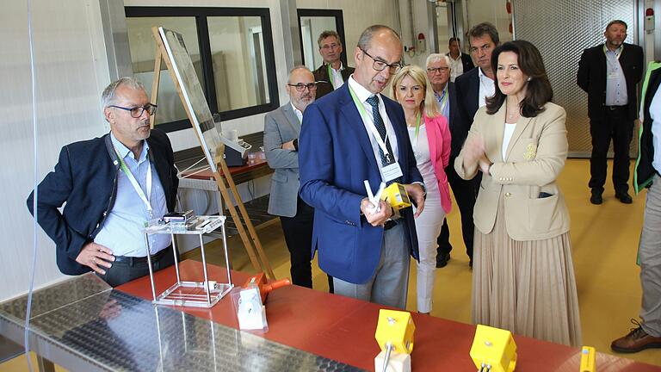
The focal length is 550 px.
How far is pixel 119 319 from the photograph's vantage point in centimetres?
191

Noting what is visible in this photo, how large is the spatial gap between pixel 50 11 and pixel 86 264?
2.56 metres

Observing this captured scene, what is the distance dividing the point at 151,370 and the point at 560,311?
1832 mm

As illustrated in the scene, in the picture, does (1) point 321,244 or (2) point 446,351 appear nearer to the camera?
(2) point 446,351

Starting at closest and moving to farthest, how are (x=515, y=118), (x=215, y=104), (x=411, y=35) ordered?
(x=515, y=118) → (x=215, y=104) → (x=411, y=35)

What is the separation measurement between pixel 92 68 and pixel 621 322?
409 cm

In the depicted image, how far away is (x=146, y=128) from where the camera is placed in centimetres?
234

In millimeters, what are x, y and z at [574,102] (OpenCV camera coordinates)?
(3433, -1169, 7762)

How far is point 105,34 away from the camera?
171 inches

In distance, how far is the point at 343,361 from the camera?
1.50 metres

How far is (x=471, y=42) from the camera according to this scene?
159 inches

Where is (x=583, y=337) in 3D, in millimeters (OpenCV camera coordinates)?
(1417, 849, 3084)

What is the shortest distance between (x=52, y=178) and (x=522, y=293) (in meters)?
2.13

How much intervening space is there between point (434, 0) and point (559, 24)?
1.84 m

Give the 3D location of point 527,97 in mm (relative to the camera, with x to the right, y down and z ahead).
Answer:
(901, -404, 2527)

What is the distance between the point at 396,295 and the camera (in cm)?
233

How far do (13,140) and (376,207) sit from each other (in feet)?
10.1

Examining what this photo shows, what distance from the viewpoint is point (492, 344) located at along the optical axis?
131 cm

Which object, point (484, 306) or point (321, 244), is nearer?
point (321, 244)

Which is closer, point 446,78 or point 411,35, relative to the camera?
point 446,78

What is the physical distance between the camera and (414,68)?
3.44 m

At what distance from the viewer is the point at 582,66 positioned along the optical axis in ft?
20.6

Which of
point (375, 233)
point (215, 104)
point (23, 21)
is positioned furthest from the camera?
point (215, 104)
